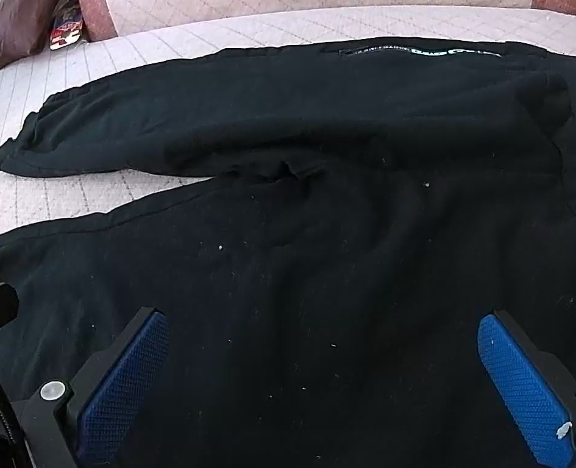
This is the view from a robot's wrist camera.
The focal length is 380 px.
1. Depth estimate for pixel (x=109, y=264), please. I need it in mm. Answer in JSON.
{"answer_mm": 205}
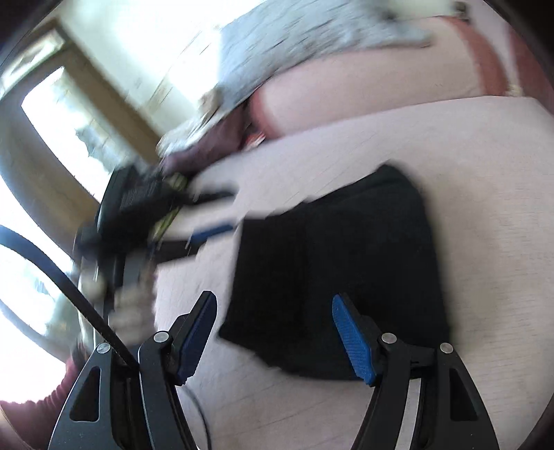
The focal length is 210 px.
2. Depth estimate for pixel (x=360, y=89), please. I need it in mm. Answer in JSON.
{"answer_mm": 401}
